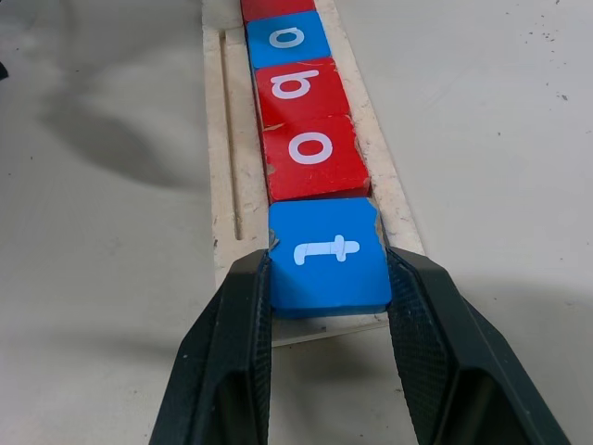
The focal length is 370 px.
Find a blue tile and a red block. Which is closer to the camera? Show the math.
Blue tile: pixel (328, 257), depth ≈ 9.2 cm
Red block: pixel (313, 161), depth ≈ 11.3 cm
Depths: 9.2 < 11.3
Closer to the camera: blue tile
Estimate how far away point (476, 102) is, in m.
0.135
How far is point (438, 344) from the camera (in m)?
0.062
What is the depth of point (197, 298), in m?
0.108
